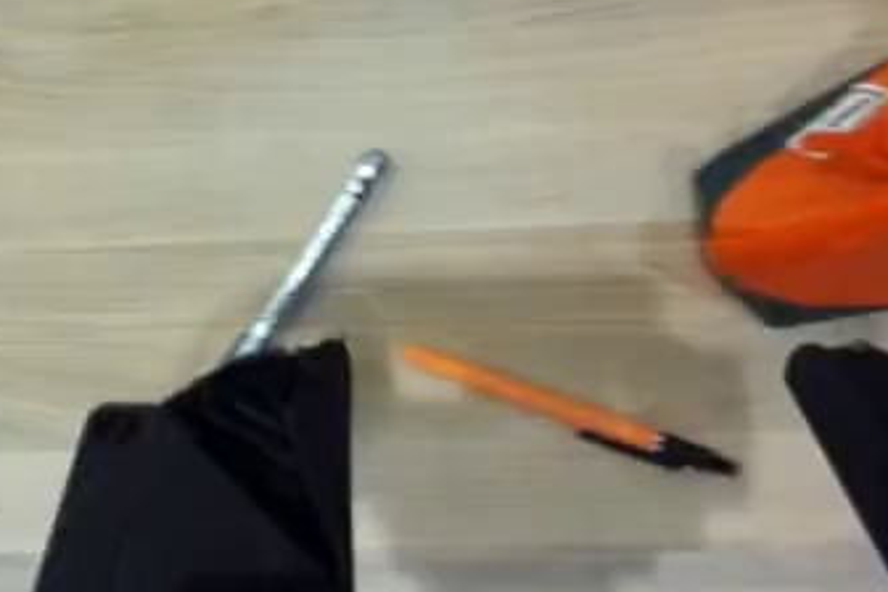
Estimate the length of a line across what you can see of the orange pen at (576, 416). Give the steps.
Real size ≈ 14.5 cm
Edge pixels: (403, 349), (726, 474)
Size in the image = sqrt((726 - 403)^2 + (474 - 349)^2) = 346 px
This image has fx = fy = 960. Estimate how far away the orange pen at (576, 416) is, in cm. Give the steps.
Depth = focal length * real size / size in the image = 960 * 14.5 / 346 = 40.2 cm
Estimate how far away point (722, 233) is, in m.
0.38
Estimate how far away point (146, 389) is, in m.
0.44
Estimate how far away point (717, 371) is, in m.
0.41
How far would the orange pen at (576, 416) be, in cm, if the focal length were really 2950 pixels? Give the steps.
Depth = focal length * real size / size in the image = 2950 * 14.5 / 346 = 123.6 cm
